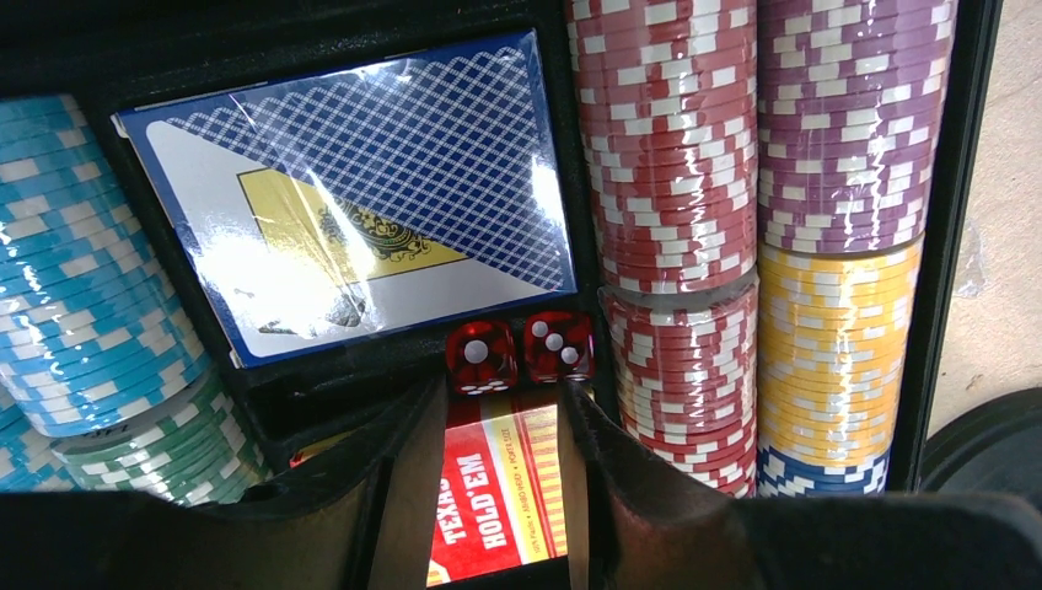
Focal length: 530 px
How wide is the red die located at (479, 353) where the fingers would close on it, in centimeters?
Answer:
About 1.8 cm.
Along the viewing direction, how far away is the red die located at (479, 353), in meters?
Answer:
Somewhere near 0.143 m.
